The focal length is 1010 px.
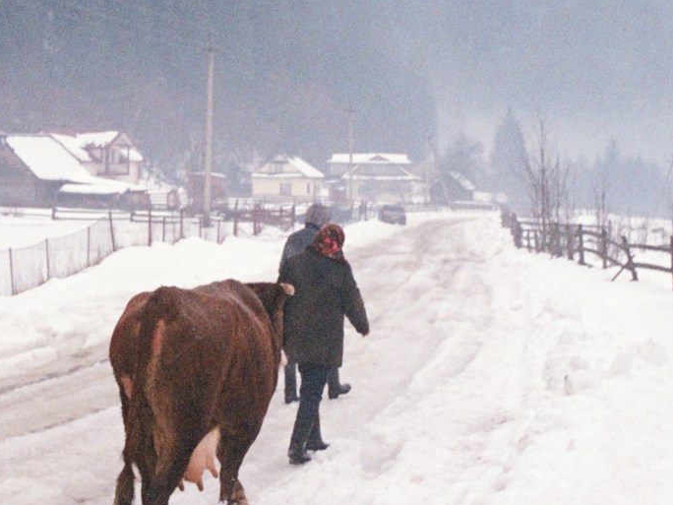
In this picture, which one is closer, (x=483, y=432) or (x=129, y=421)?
(x=129, y=421)

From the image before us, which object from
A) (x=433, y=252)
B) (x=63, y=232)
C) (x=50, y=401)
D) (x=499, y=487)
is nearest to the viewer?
(x=499, y=487)

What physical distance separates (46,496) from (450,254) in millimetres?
30112

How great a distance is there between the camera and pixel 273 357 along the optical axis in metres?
6.88

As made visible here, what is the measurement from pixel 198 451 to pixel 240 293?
1.23m

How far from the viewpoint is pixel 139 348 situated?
5449 millimetres

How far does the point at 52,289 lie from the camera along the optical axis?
20912 millimetres

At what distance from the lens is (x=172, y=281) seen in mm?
22427

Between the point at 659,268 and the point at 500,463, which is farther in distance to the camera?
the point at 659,268

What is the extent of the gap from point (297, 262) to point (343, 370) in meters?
4.28

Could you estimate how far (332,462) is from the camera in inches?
324

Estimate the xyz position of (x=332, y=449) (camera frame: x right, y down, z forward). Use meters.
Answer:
(-0.05, 1.67, 8.68)

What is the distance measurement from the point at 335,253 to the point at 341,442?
5.47 ft

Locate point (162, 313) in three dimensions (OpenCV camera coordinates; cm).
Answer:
(-95, 33, 547)

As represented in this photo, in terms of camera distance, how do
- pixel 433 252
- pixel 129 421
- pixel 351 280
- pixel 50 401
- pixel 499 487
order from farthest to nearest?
pixel 433 252 > pixel 50 401 > pixel 351 280 > pixel 499 487 > pixel 129 421

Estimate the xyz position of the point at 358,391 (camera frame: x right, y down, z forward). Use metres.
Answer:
(0.23, 1.57, 11.53)

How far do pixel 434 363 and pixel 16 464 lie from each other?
6.53 meters

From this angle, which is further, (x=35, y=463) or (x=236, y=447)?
(x=35, y=463)

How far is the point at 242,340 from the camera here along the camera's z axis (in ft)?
20.4

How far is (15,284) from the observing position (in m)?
24.2

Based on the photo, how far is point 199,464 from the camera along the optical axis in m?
6.10

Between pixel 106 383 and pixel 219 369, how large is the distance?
619 cm

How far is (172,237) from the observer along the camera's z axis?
45.8m
